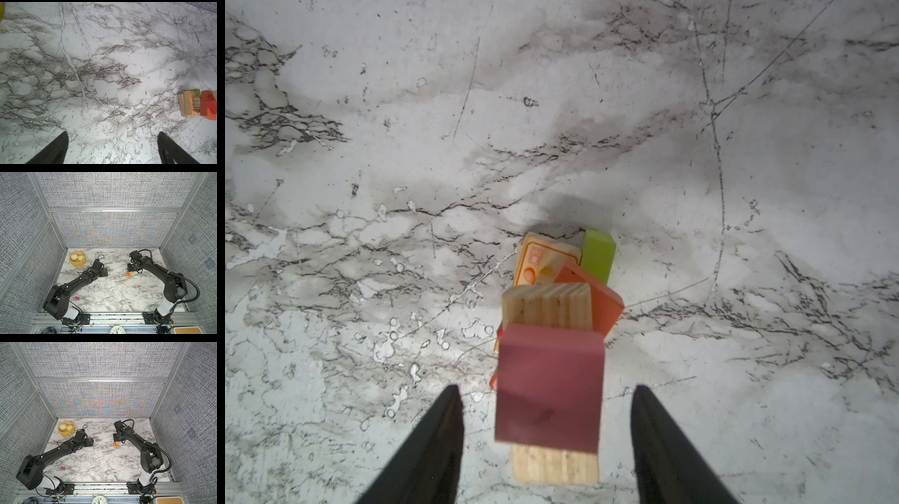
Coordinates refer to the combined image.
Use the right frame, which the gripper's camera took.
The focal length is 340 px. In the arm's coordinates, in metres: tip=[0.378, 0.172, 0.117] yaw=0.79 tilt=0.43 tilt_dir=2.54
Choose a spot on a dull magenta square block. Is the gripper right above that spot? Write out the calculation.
Dull magenta square block: pixel (551, 368)
Spot straight below the gripper: (546, 401)
Gap right in the picture ≈ 0.001 m
Gap up in the picture ≈ 0.010 m
Picture right, in the arm's axes = (cos(yaw), sin(yaw)) = (cos(0.79), sin(0.79)) = (0.704, 0.710)
Picture up, in the arm's axes = (-sin(yaw), cos(yaw)) = (-0.710, 0.704)
Move = gap right · picture right + gap up · picture up = 0.001 · (0.704, 0.710) + 0.010 · (-0.710, 0.704) = (-0.006, 0.008) m
New position = tip + move = (0.378, 0.172) + (-0.006, 0.008) = (0.372, 0.180) m
Distance to move = √((-0.006)² + 0.008²) = 0.010 m
Lined up (within 0.02 m)? 0.010 < 0.02, so yes
